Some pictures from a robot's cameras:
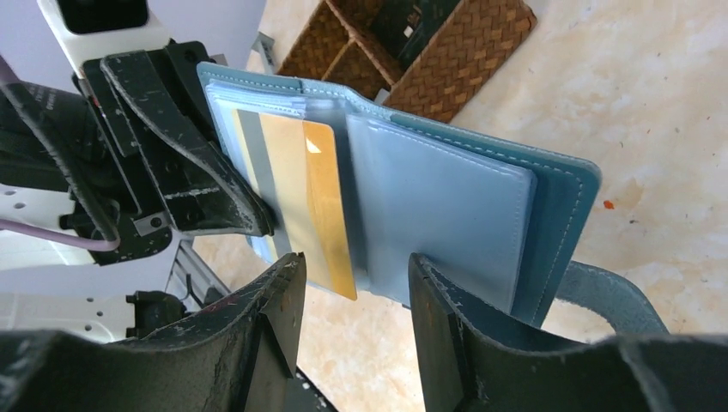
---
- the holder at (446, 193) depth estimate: 11.7cm
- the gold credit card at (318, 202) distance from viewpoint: 14.4cm
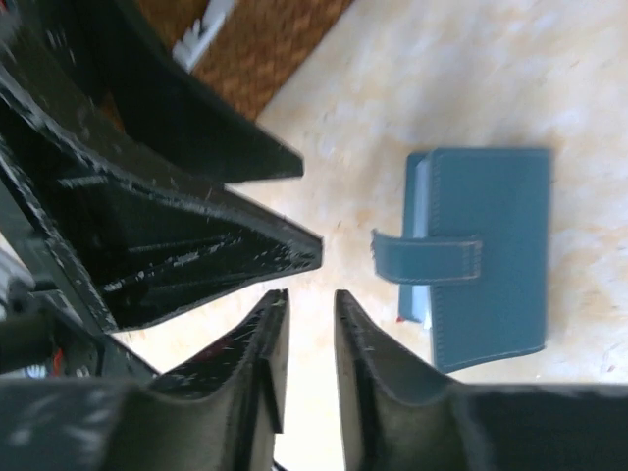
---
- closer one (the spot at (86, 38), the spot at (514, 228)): The spot at (86, 38)
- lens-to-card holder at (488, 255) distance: 20.1cm
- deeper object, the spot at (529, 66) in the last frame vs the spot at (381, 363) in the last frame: The spot at (529, 66) in the last frame
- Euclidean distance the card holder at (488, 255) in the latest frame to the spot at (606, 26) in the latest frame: 12.7cm
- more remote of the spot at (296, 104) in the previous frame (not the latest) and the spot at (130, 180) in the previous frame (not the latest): The spot at (130, 180) in the previous frame (not the latest)
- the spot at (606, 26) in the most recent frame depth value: 20.4cm
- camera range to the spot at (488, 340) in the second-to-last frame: 6.3cm
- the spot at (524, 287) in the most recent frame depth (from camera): 20.8cm
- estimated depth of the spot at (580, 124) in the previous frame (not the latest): 26.6cm
